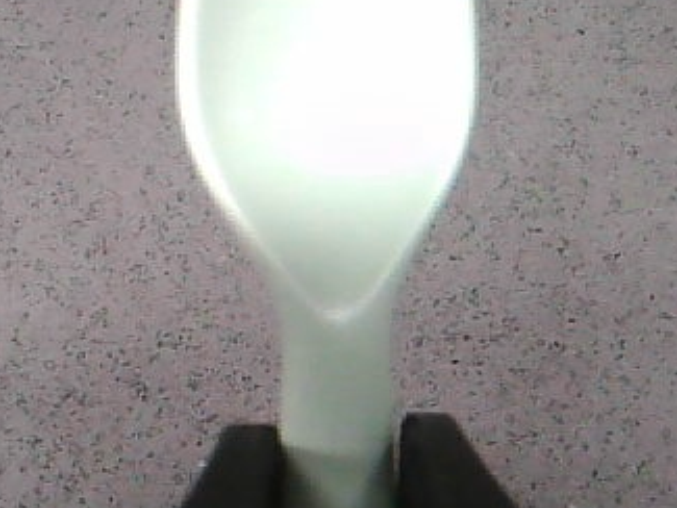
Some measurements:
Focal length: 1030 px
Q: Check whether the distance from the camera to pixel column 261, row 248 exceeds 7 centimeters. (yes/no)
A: Yes
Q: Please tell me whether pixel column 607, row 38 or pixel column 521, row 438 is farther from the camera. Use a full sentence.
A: Of pixel column 607, row 38 and pixel column 521, row 438, the camera is farther from pixel column 607, row 38.
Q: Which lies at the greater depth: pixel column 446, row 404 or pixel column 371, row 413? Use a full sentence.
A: In this photo, of pixel column 446, row 404 and pixel column 371, row 413, the more distant one is pixel column 446, row 404.
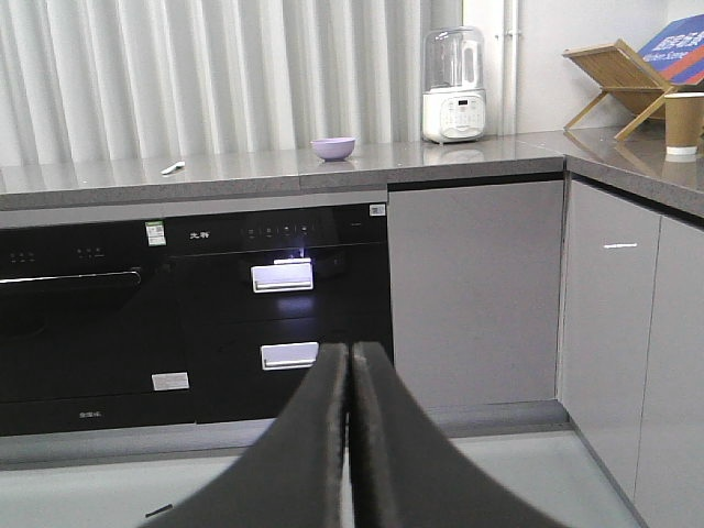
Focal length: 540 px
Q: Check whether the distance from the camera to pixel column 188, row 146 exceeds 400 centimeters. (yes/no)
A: No
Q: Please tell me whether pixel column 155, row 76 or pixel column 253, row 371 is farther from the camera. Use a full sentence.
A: Of pixel column 155, row 76 and pixel column 253, row 371, the camera is farther from pixel column 155, row 76.
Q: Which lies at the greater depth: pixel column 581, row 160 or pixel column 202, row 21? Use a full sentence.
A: In this photo, of pixel column 581, row 160 and pixel column 202, row 21, the more distant one is pixel column 202, row 21.
